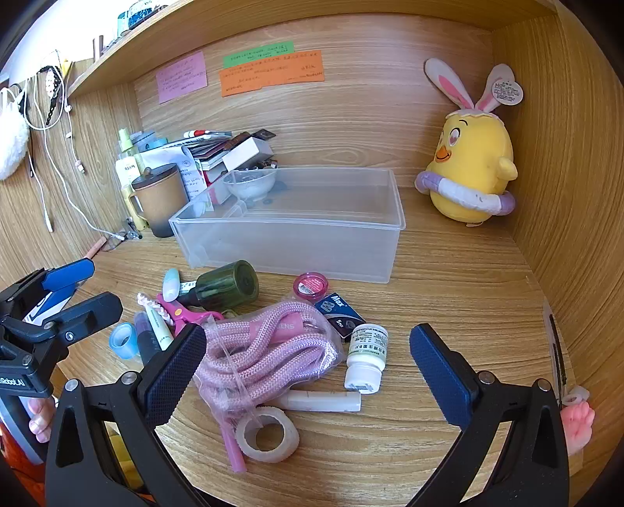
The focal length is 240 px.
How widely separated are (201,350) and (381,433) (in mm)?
133

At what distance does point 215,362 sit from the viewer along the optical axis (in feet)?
0.482

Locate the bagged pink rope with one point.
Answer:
(261, 351)

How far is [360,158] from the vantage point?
0.422 meters

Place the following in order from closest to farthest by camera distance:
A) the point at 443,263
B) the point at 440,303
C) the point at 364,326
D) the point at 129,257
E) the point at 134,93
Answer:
the point at 364,326 → the point at 440,303 → the point at 443,263 → the point at 129,257 → the point at 134,93

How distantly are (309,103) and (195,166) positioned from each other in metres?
0.234

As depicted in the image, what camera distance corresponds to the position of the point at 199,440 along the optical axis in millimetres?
131

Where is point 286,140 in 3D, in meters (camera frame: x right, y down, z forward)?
(-0.042, -0.231, 0.430)

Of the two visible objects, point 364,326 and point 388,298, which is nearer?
point 364,326

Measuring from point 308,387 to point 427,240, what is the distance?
24.3 centimetres

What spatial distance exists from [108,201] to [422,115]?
26.52 inches

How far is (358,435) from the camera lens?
0.133 meters

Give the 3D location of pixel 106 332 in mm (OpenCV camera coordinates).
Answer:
(-255, 93, 216)

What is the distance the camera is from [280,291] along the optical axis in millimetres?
254

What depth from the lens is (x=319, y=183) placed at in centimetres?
35.0

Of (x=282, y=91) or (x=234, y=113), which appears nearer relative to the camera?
(x=282, y=91)

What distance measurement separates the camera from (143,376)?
6.3cm

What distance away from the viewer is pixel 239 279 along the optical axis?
212 mm
